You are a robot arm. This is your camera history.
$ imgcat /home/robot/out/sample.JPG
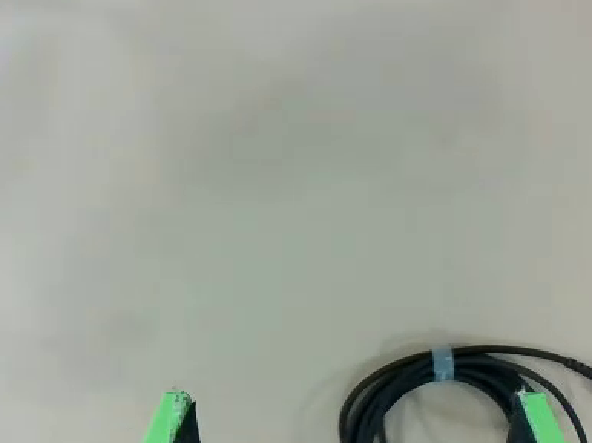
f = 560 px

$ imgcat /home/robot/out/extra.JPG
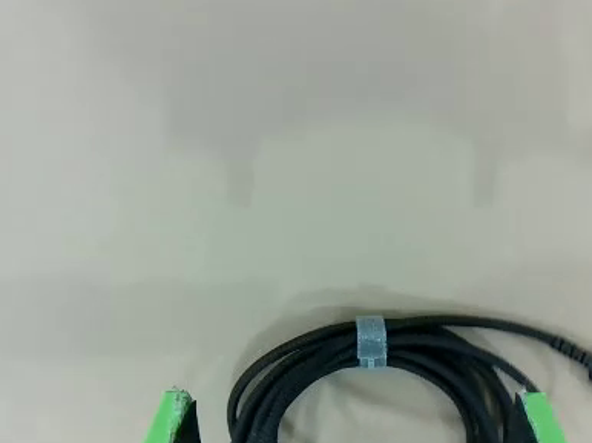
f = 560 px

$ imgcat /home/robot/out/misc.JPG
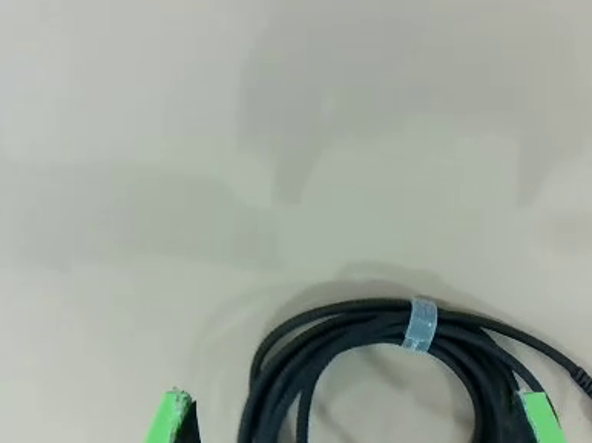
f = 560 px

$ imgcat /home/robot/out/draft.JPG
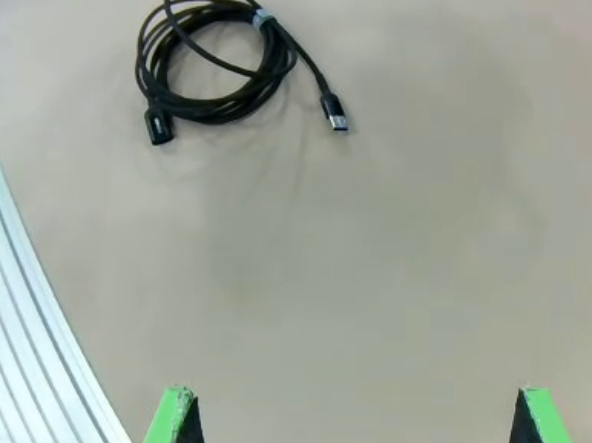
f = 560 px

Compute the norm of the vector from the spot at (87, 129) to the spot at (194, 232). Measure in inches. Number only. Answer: 6.2
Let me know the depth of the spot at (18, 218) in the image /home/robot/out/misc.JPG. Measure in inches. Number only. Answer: 9.1
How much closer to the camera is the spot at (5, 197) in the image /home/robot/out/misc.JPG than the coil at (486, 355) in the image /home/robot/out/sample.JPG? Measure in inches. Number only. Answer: 2.7
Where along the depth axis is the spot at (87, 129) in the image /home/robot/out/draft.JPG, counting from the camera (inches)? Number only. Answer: 18.8
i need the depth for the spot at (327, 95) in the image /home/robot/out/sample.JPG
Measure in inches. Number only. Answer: 13.5
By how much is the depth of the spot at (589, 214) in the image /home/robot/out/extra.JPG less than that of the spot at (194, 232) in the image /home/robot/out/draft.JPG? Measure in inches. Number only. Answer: 8.2
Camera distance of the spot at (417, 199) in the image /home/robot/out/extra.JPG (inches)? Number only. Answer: 8.4
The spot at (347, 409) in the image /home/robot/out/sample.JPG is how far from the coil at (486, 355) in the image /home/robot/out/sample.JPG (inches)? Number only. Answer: 3.4
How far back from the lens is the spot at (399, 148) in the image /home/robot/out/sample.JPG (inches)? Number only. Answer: 13.0
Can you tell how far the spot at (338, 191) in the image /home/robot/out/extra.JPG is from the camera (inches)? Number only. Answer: 8.5
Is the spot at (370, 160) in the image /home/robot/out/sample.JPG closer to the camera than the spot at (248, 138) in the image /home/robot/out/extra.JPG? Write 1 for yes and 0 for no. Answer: 0
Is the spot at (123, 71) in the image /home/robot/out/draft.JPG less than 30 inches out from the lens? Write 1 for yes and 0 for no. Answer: 1
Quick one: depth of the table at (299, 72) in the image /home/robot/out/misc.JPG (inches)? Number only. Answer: 8.5
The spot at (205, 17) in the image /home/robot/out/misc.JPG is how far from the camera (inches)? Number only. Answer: 8.5
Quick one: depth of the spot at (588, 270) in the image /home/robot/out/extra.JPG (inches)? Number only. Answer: 8.2
